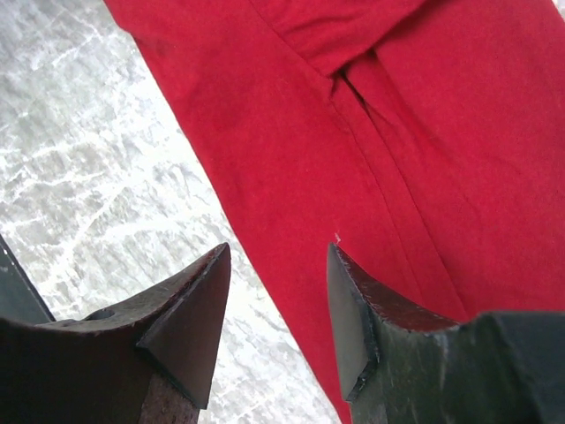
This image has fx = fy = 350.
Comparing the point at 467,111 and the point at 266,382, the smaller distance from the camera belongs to the point at 467,111.
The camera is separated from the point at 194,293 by 9.6 cm.
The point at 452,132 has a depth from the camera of 20.8 cm.
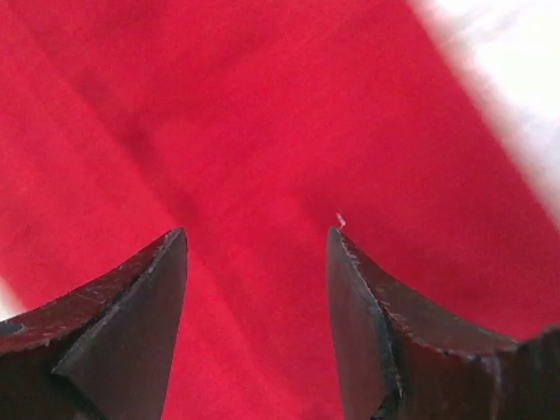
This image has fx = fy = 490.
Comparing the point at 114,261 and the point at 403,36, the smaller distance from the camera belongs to the point at 403,36.
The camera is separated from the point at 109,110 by 20.2 cm.
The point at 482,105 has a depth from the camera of 18.8 cm.
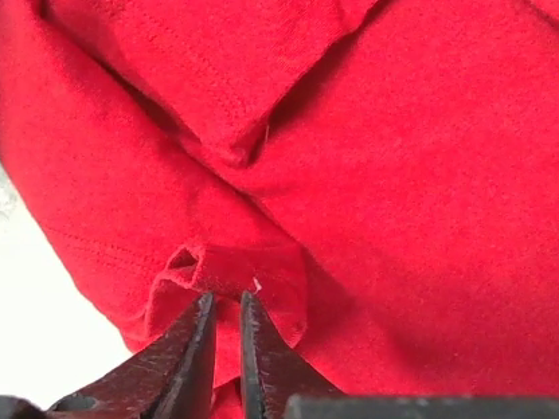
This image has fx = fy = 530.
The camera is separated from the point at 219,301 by 16.1 cm.
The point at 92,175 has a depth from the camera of 19.5 cm.
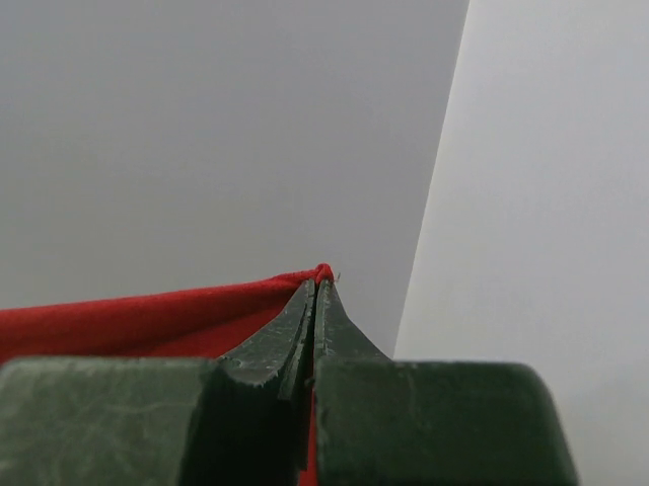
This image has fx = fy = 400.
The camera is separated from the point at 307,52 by 55.4 cm.
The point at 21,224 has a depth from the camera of 65.9 cm.
